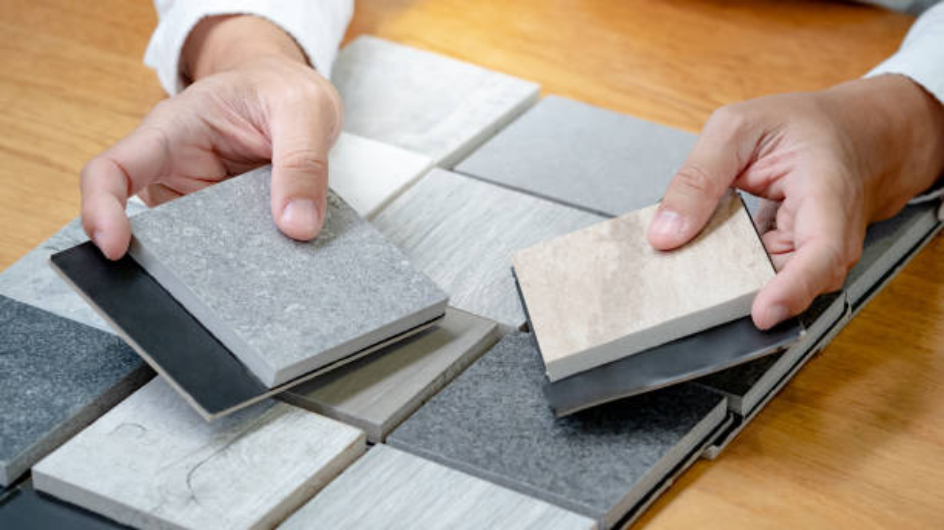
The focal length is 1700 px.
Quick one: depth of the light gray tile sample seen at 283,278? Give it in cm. 61.8
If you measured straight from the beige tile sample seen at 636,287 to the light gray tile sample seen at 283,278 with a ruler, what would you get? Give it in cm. 12.8
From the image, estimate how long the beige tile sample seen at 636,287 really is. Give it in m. 0.087
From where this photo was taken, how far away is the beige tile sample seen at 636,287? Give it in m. 0.610
